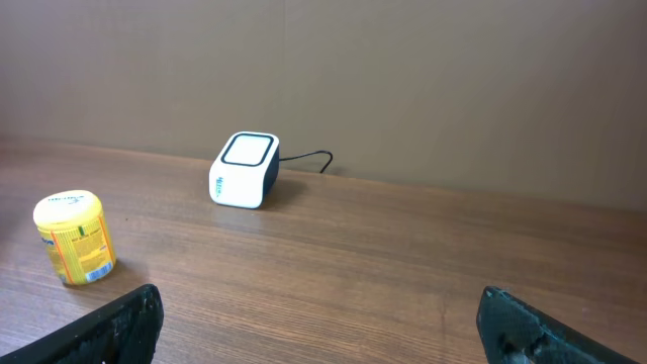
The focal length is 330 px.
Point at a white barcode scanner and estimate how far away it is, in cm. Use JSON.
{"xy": [244, 172], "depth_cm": 50.6}
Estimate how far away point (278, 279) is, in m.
0.376
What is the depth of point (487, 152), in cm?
58.7
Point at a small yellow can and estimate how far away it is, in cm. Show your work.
Position in the image: (68, 212)
Opposite edges: (61, 192), (90, 281)
Size in pixels = sqrt((90 - 61)**2 + (281 - 192)**2) = 94 px
Physical size ~ 10.1 cm
Depth = focal length * physical size / size in pixels = 330 * 10.1 / 94 = 35.5 cm
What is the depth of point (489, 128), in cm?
57.1
